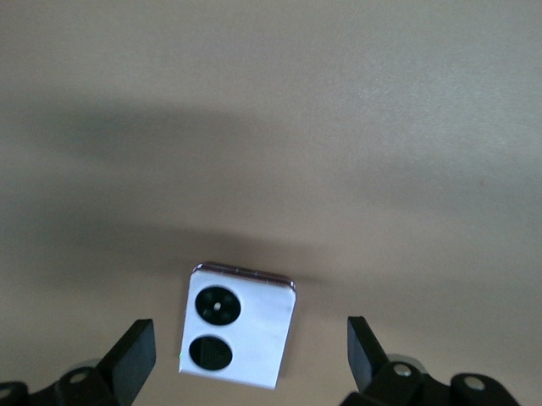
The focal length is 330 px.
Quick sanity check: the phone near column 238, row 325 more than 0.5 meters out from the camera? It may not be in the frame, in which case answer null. no
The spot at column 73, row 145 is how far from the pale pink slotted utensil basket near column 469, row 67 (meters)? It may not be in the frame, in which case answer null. null
